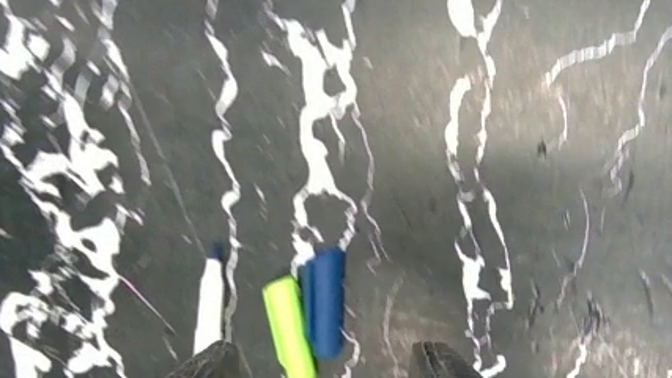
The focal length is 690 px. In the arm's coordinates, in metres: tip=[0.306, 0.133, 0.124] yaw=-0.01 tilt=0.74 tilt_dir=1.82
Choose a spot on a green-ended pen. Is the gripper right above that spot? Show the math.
Green-ended pen: at (282, 290)
Spot straight below the gripper: (401, 273)
Offset right in the picture ≈ -0.044 m
Offset up in the picture ≈ -0.006 m
Picture right, in the arm's axes = (cos(yaw), sin(yaw)) = (cos(-0.01), sin(-0.01)) = (1.000, -0.010)
Picture up, in the arm's axes = (-sin(yaw), cos(yaw)) = (0.010, 1.000)
Move = offset right · picture right + offset up · picture up = -0.044 · (1.000, -0.010) + (-0.006) · (0.010, 1.000) = (-0.044, -0.006) m
New position = tip + move = (0.306, 0.133) + (-0.044, -0.006) = (0.262, 0.127) m
Distance to move = √((-0.044)² + (-0.006)²) = 0.044 m
Lined up (within 0.02 m)? 0.044 ≥ 0.02, so no
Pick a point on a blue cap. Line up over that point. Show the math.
Blue cap: at (323, 270)
Spot straight below the gripper: (401, 273)
Offset right in the picture ≈ -0.028 m
Offset up in the picture ≈ 0.002 m
Picture right, in the arm's axes = (cos(yaw), sin(yaw)) = (cos(-0.01), sin(-0.01)) = (1.000, -0.010)
Picture up, in the arm's axes = (-sin(yaw), cos(yaw)) = (0.010, 1.000)
Move = offset right · picture right + offset up · picture up = -0.028 · (1.000, -0.010) + 0.002 · (0.010, 1.000) = (-0.028, 0.002) m
New position = tip + move = (0.306, 0.133) + (-0.028, 0.002) = (0.278, 0.135) m
Distance to move = √((-0.028)² + 0.002²) = 0.028 m
Lined up before the move (within 0.02 m)? 0.028 ≥ 0.02, so no
